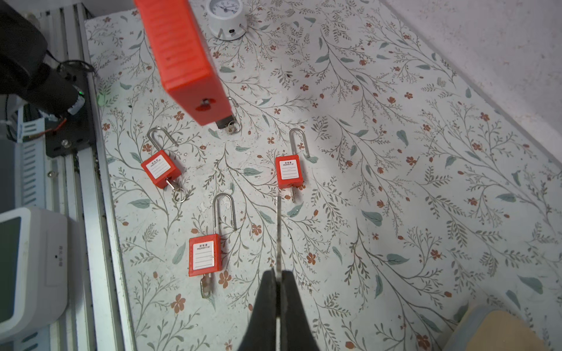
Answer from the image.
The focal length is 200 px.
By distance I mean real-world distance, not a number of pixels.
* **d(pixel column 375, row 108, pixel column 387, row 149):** 0.084 meters
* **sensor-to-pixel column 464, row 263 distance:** 0.285 meters
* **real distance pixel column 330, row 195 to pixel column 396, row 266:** 0.130 meters
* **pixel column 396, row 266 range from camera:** 0.281 meters
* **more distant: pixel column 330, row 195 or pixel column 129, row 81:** pixel column 129, row 81
